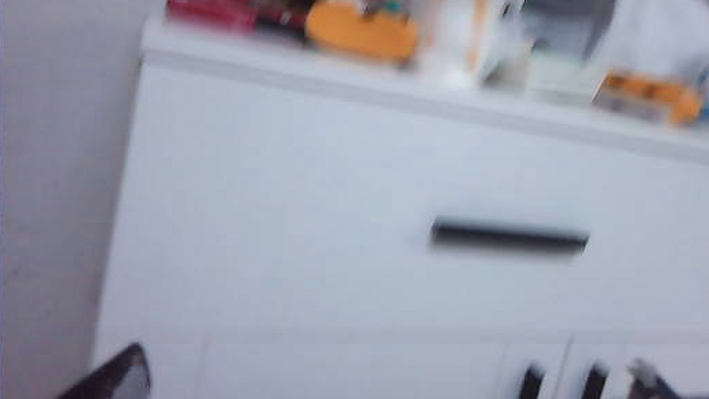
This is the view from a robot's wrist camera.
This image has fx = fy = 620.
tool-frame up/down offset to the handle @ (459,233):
24cm down.
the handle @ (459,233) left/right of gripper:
Right.
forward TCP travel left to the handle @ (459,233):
33cm.
